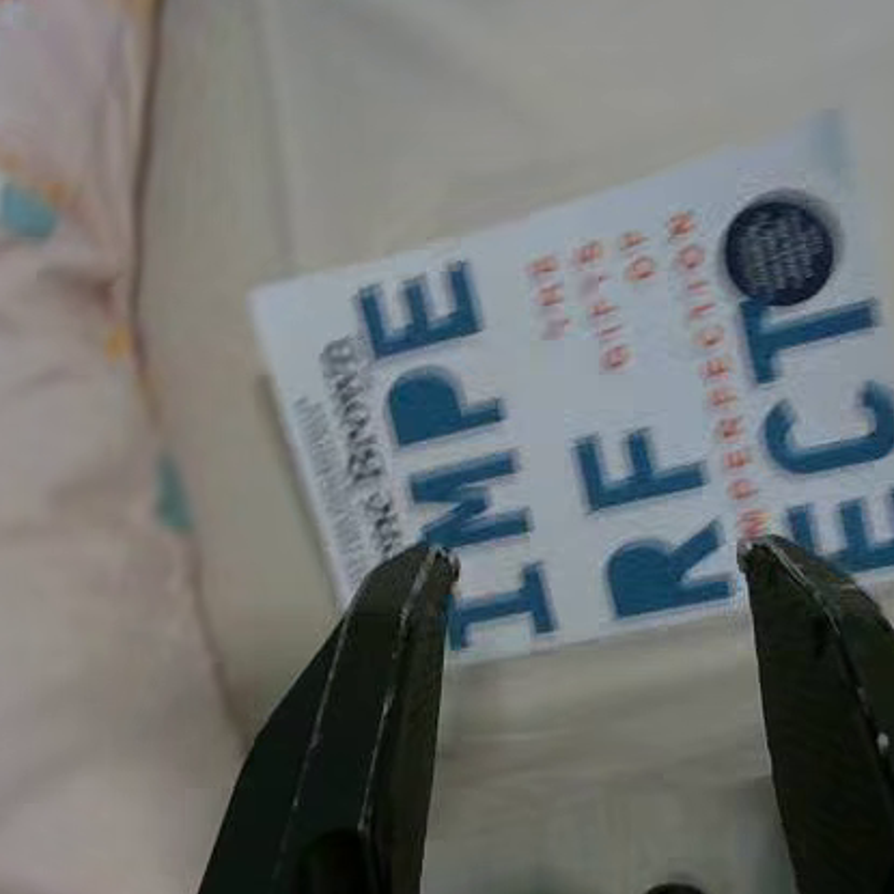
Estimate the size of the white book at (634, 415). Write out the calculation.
True size ≈ 20.4 cm
Opposite edges: (314, 512), (888, 339)
Size in pixels = sqrt((888 - 314)^2 + (512 - 339)^2) = 600 px
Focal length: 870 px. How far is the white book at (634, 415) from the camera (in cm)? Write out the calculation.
Distance from the camera = focal length * true size / size in pixels = 870 * 20.4 / 600 = 29.6 cm
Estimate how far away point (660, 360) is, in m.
0.290
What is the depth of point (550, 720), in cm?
31.7
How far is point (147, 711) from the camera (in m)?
0.293
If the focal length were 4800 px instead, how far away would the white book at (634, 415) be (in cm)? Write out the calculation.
Distance from the camera = focal length * true size / size in pixels = 4800 * 20.4 / 600 = 163.2 cm
